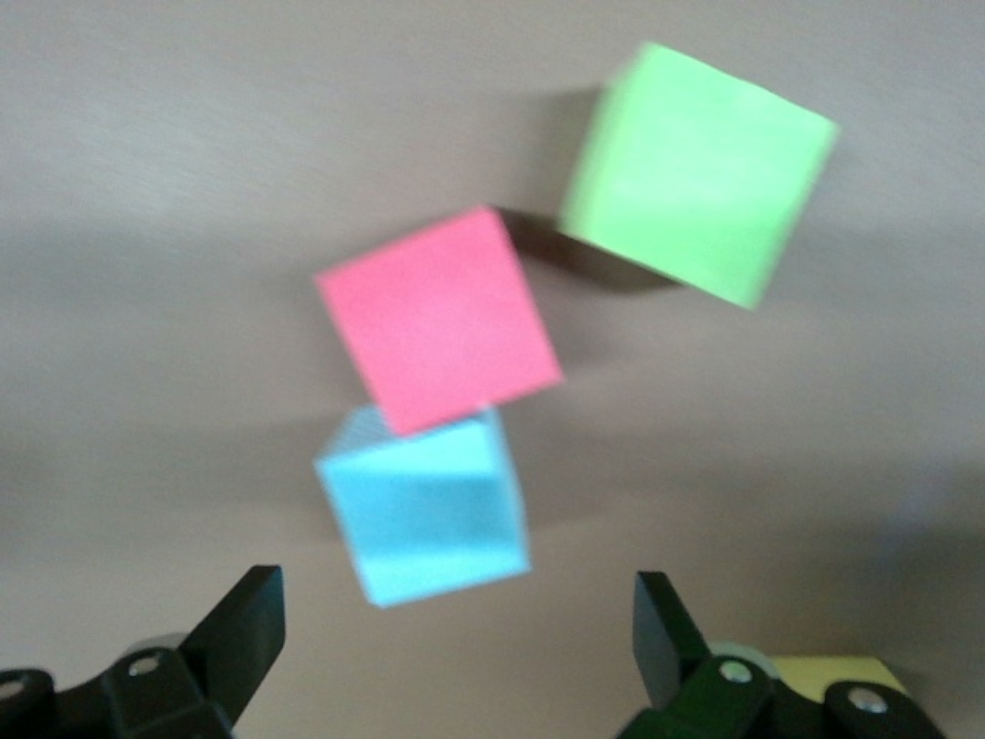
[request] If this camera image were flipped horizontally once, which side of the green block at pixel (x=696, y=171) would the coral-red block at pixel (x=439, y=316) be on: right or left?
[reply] right
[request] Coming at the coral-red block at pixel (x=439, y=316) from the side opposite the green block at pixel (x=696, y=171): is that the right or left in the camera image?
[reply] left
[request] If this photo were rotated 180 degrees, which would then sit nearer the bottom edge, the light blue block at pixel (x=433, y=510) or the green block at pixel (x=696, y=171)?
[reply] the green block
